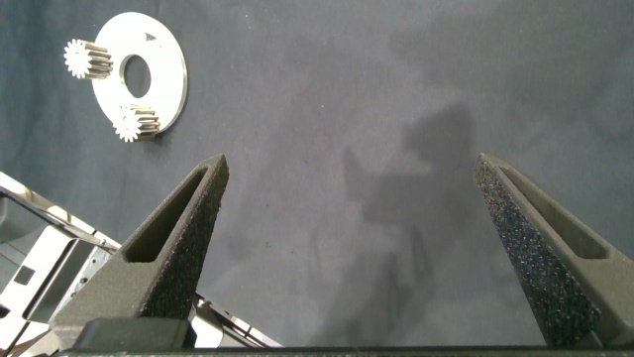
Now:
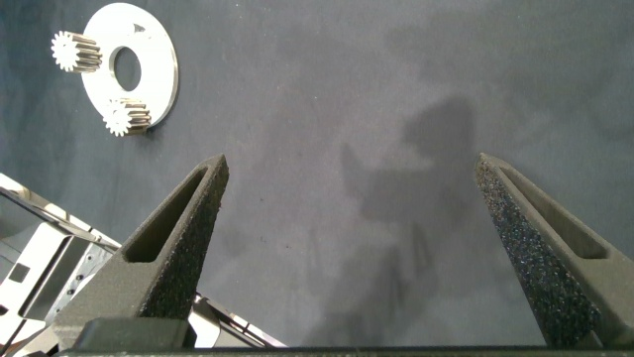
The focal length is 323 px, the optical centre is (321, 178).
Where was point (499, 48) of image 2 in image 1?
[502, 60]
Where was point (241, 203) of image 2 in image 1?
[247, 209]
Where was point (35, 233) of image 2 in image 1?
[40, 236]
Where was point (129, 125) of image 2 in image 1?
[138, 131]
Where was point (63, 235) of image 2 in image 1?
[69, 238]
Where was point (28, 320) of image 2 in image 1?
[31, 323]
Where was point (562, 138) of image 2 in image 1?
[562, 148]
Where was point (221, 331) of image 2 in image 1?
[224, 336]
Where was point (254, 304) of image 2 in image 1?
[258, 309]
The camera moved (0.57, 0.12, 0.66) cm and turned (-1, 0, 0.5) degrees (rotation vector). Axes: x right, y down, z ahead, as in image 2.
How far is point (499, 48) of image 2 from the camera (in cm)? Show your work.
In image 1: (502, 60)
Lens distortion: small
Without the rotation = (502, 60) rotated by (1, 0, -0.5) degrees = (502, 52)
Shift in y = 52 - 48 = 4 px, too small to triangulate
Depth ≈ 25.4 cm
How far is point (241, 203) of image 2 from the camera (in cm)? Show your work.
In image 1: (247, 209)
Lens distortion: small
Without the rotation = (247, 209) rotated by (1, 0, -0.5) degrees = (247, 204)
Shift in x = 247 - 241 = 6 px, too small to triangulate
Depth ≈ 36.1 cm
